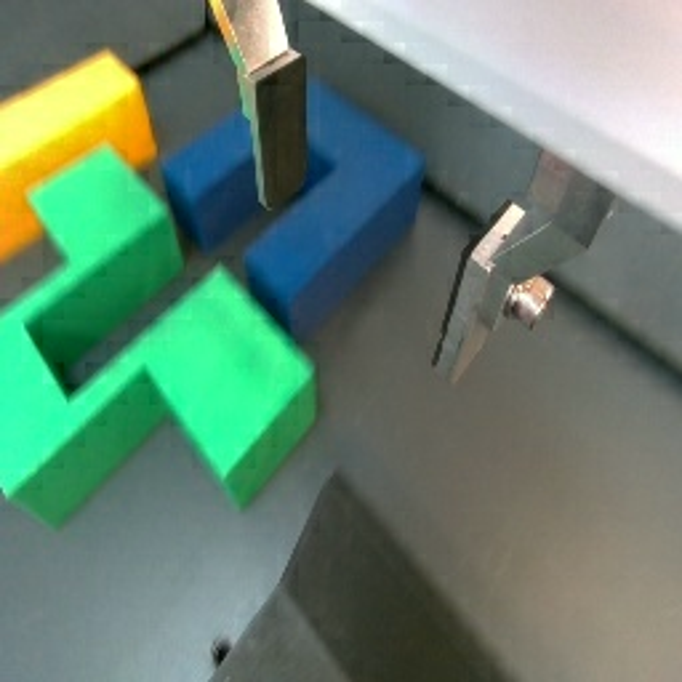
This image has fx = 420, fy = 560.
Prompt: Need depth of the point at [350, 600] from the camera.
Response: Approx. 5.4 inches.

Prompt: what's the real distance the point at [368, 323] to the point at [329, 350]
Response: Approx. 0.9 inches.

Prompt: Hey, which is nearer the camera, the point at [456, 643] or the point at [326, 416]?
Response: The point at [456, 643].

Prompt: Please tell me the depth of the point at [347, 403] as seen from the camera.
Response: Approx. 7.5 inches.

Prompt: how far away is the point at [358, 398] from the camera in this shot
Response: Approx. 7.6 inches.

